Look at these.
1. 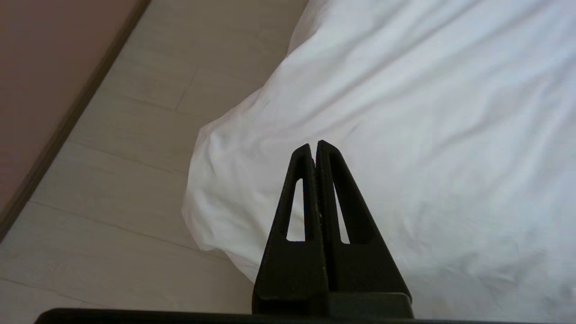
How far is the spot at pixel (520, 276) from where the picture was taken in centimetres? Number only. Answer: 37.0
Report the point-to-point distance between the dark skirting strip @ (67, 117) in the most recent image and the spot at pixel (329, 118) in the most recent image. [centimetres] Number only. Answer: 93.8
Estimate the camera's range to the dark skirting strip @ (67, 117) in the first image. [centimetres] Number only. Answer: 90.6
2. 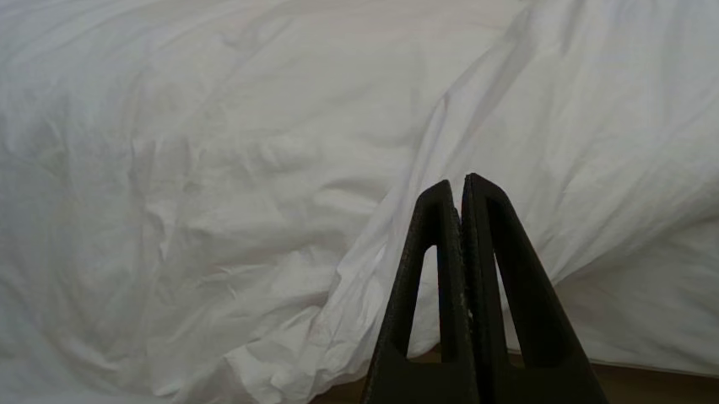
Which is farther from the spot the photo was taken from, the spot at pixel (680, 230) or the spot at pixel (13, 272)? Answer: spot at pixel (13, 272)
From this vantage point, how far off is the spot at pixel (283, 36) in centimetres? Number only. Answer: 57.8
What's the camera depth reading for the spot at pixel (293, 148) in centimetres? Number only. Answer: 51.3
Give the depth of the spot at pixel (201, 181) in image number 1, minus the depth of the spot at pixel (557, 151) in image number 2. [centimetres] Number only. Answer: -5.5
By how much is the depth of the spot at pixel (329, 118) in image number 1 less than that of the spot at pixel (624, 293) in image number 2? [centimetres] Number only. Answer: 17.5
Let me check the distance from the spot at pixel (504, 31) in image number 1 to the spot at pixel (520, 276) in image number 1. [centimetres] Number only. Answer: 33.5
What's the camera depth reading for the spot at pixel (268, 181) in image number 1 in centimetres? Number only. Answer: 34.3
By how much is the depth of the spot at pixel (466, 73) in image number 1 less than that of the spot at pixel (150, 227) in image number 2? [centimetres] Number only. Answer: 18.0
